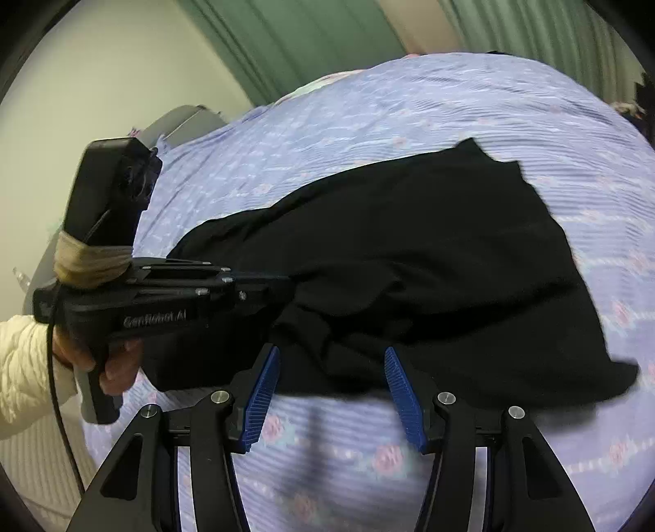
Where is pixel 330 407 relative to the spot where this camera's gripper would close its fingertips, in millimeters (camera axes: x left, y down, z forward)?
(1, 44, 17)

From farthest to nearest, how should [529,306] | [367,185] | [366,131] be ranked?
[366,131] > [367,185] > [529,306]

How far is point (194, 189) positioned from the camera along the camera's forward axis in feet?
2.093

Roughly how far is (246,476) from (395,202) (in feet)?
0.871

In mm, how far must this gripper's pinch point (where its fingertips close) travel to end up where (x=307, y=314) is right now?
57

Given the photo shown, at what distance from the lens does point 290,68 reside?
152.8cm

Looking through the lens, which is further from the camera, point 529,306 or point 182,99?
point 182,99

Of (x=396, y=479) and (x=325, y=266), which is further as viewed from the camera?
(x=325, y=266)

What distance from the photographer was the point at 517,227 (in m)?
0.156

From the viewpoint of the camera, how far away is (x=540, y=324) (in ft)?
0.385

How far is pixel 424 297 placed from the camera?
156 millimetres

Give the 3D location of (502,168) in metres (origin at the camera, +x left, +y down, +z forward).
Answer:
(-0.172, -0.113, 0.191)

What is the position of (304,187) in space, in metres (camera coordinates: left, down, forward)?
(0.032, -0.116, 0.293)

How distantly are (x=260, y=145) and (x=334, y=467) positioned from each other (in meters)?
0.666

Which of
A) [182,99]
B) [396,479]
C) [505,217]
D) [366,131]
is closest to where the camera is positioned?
[396,479]

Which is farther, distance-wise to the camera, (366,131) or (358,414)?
(366,131)

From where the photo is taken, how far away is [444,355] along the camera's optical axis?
13.5 centimetres

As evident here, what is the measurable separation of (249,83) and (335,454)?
2.634m

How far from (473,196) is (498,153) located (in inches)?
3.67

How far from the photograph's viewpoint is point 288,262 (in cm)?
23.1

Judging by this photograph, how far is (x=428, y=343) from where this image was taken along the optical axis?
0.145 metres

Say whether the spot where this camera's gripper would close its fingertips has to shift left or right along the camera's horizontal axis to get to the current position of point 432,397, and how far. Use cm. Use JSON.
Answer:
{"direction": "right", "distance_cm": 3.6}

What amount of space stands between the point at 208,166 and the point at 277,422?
0.874 meters

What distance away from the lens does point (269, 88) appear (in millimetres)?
1734

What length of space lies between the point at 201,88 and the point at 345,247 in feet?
7.677

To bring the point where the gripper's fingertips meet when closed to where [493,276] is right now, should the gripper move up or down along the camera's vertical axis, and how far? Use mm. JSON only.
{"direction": "up", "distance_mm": 40}

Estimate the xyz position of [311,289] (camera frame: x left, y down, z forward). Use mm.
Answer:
(15, 6, 194)
